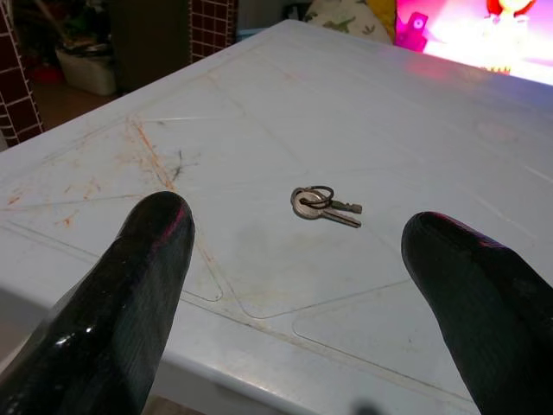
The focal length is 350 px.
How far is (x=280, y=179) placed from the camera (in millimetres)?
265

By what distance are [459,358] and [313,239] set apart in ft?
0.468

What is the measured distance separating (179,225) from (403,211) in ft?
0.663

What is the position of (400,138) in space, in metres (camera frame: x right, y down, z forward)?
(0.124, -0.071, 0.354)

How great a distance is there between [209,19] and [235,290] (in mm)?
1245

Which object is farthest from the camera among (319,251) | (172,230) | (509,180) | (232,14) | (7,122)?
(232,14)

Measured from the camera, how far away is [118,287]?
0.062 metres

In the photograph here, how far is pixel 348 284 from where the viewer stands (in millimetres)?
196

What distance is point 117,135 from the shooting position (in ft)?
0.934

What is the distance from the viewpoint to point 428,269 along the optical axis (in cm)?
9.3

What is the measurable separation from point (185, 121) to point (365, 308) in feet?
0.749

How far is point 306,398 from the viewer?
14.6 centimetres

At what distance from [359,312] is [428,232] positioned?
103 mm

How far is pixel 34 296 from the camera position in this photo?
0.546ft

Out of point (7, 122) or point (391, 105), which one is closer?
point (391, 105)

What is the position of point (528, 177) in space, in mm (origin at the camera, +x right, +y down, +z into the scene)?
(239, -29, 331)

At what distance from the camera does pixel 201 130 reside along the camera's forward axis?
309 mm

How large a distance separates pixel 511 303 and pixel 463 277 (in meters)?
0.014

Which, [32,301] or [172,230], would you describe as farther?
[32,301]

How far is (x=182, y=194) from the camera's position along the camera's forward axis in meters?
0.238

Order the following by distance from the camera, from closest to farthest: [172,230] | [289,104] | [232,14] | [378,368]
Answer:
[172,230], [378,368], [289,104], [232,14]

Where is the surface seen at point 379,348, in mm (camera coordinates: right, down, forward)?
(49, 68, 168)
